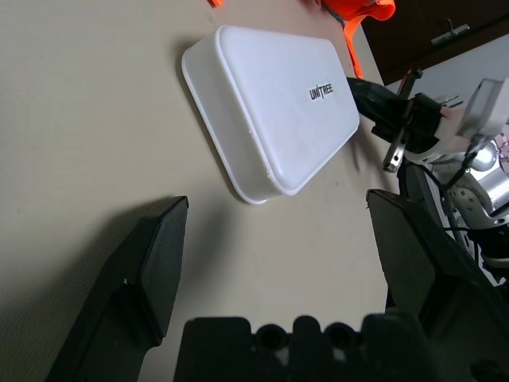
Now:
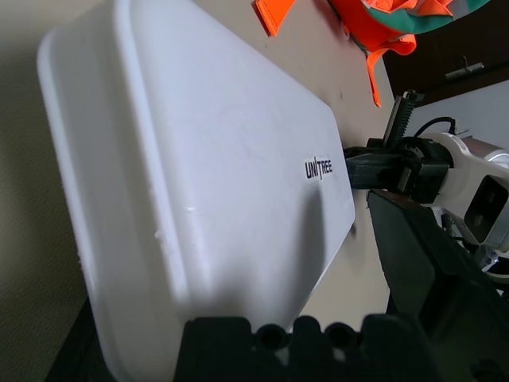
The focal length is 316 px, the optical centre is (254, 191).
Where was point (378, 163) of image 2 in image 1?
moved
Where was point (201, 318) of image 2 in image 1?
on the gripper
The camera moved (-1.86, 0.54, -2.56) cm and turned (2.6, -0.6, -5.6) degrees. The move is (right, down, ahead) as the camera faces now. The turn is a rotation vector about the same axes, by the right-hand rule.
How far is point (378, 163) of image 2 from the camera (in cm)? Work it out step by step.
Same point in image 1: it moved, so can't triangulate
Depth by eye ≈ 25.2 cm
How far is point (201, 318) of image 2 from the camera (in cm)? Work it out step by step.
Same point in image 1: it moves with the camera, so can't triangulate
Depth by eye ≈ 6.6 cm
